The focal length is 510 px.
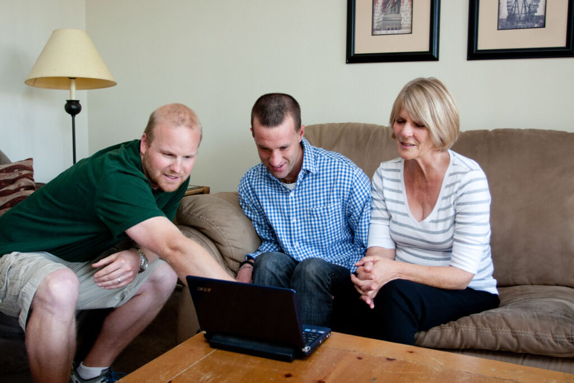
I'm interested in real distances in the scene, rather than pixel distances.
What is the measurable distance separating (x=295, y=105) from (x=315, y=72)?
774 mm

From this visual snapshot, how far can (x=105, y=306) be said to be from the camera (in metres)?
1.74

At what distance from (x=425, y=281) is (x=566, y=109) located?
1.18m

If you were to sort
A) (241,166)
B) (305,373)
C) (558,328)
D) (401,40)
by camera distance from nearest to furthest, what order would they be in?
(305,373)
(558,328)
(401,40)
(241,166)

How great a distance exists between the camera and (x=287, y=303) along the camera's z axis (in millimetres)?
1070

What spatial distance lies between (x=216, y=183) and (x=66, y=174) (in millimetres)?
1270

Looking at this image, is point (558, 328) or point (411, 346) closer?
point (411, 346)

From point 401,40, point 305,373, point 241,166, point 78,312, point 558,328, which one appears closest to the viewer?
point 305,373

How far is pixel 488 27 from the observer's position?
222cm

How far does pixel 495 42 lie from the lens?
222cm

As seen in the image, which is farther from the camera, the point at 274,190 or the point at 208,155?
the point at 208,155

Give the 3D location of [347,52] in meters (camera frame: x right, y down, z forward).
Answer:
(0.29, -0.68, 2.48)

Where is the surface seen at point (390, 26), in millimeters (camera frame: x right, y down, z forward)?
(490, -779, 2393)

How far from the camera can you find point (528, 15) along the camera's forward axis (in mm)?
2162

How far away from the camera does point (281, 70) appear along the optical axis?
2658 mm

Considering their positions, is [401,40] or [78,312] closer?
[78,312]

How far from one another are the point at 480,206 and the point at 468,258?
157mm

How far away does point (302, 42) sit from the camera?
259 cm

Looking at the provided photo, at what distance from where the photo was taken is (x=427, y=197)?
5.41 ft

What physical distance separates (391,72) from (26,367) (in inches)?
75.9

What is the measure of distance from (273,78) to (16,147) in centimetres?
145

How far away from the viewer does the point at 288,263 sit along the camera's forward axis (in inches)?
73.1

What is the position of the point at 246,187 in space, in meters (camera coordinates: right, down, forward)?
(-0.16, -0.02, 2.02)
